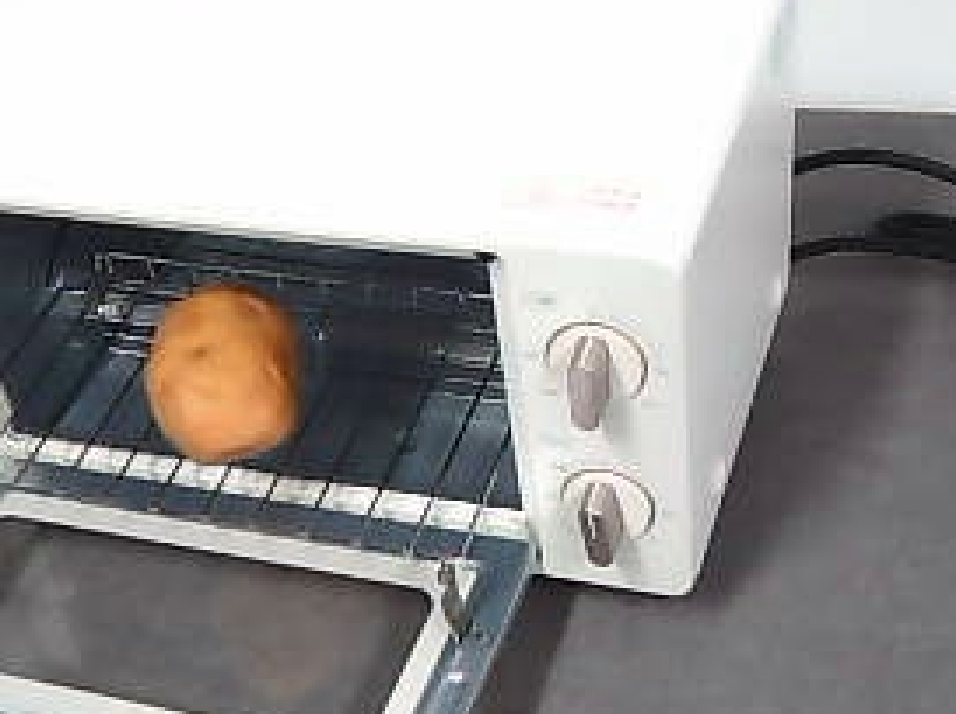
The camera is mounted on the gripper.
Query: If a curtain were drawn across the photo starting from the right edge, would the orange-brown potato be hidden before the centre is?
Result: no
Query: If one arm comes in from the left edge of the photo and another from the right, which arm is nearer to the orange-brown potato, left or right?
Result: left
